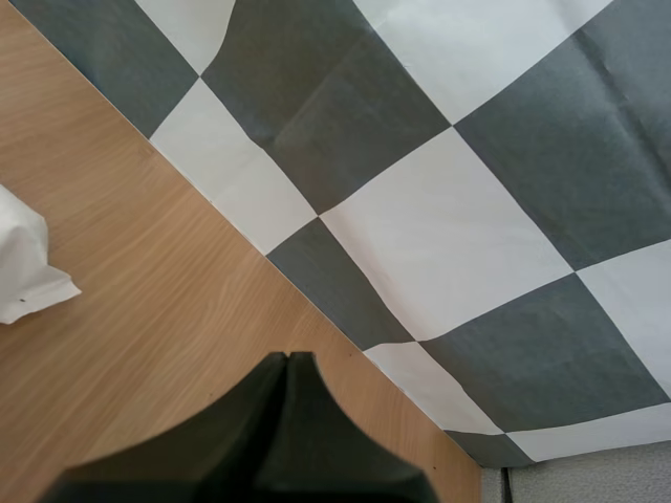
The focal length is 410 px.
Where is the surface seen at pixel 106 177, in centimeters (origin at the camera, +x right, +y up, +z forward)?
(-19.1, 6.5, 33.3)

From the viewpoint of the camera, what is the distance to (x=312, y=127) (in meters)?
0.312

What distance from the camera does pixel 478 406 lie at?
433 millimetres

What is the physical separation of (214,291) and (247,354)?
0.063m

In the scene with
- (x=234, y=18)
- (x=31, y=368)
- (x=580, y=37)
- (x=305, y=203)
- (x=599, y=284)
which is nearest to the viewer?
(x=580, y=37)

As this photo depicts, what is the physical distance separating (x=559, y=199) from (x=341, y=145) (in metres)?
0.159

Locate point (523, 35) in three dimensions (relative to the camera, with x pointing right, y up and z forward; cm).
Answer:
(10.5, 12.5, 22.7)

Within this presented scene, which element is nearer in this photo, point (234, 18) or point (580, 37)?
point (580, 37)

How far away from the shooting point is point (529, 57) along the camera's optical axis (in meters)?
0.231

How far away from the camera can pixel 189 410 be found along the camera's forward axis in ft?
0.979

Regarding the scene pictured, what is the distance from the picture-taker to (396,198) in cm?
31.8

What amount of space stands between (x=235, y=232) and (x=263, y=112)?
0.423 feet

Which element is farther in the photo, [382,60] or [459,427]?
[459,427]

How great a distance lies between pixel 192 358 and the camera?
1.044 ft

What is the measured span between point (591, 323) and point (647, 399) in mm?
99

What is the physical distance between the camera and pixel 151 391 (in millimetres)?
285

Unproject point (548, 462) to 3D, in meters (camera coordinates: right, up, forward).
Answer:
(0.247, -0.243, 0.472)

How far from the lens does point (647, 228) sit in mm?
275

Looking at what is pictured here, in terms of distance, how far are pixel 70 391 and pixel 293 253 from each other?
22.2cm

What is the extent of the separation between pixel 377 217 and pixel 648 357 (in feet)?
0.833

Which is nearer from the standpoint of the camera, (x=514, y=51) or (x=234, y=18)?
(x=514, y=51)

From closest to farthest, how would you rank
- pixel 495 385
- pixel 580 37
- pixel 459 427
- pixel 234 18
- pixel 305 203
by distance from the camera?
pixel 580 37, pixel 234 18, pixel 305 203, pixel 495 385, pixel 459 427

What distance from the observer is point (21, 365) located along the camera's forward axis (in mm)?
239
